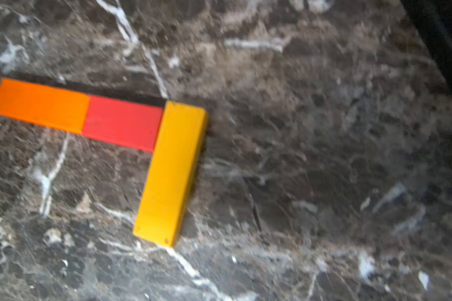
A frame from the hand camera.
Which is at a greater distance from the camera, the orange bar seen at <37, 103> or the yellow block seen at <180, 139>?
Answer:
orange bar
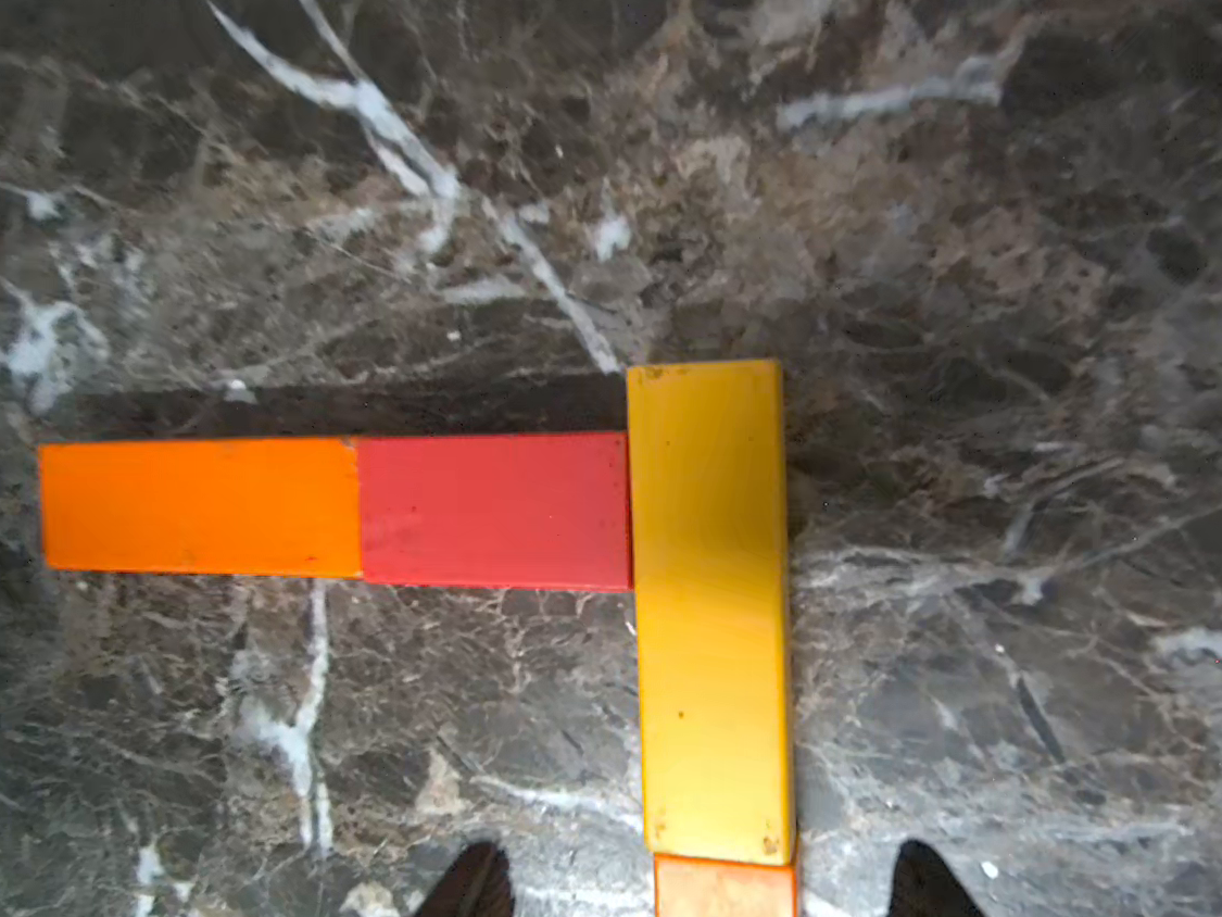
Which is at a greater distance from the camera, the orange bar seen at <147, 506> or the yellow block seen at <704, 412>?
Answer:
orange bar
